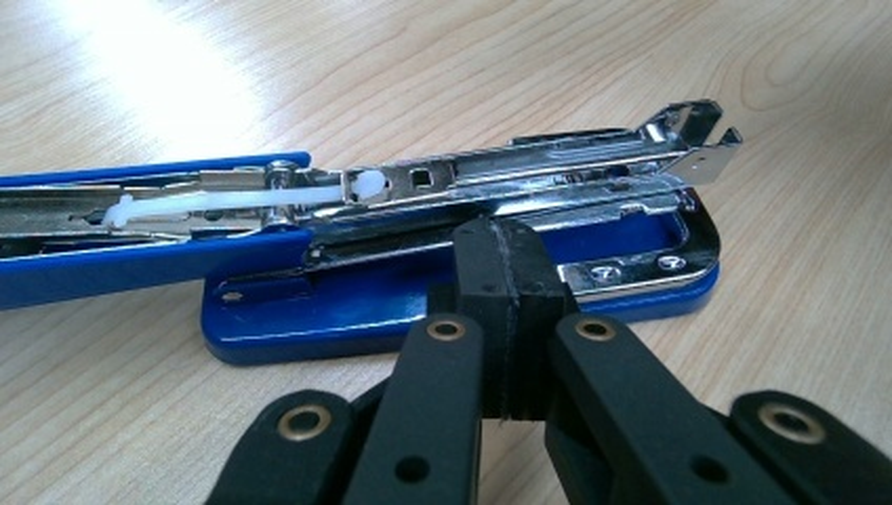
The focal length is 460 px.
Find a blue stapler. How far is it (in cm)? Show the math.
Position in the image: (314, 247)
Endpoints: (364, 167), (384, 349)
Apparent size = sqrt((384 - 364)^2 + (349 - 167)^2) = 183 px
Real size ≈ 4.3 cm
Distance from the camera = focal length * real size / apparent size = 460 * 4.3 / 183 = 10.8 cm
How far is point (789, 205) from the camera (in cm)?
14.6
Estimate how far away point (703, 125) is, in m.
0.108
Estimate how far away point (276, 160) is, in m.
0.104
